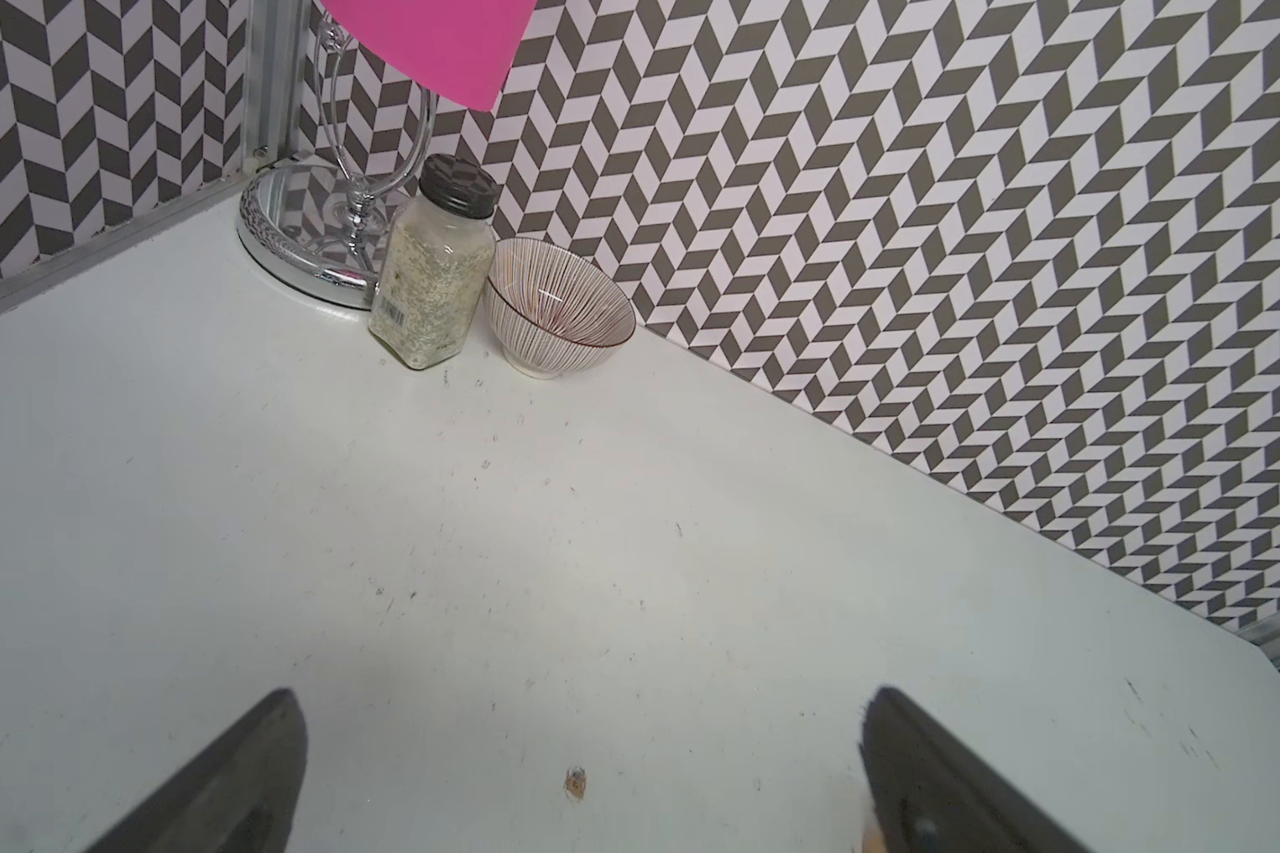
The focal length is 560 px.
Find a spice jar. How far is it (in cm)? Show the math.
Pixel: (440, 242)
Edge pixels: (402, 361), (469, 162)
Apparent span = √((469 − 402)² + (361 − 162)²) = 210 px
True span ≈ 12.0 cm
Depth = focal length × true span ÷ apparent span = 560 × 12.0 ÷ 210 = 32.0 cm
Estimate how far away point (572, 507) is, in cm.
34.3
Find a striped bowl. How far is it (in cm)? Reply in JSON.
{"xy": [557, 309], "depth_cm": 44.1}
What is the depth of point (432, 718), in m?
0.231
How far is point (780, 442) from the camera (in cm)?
50.2
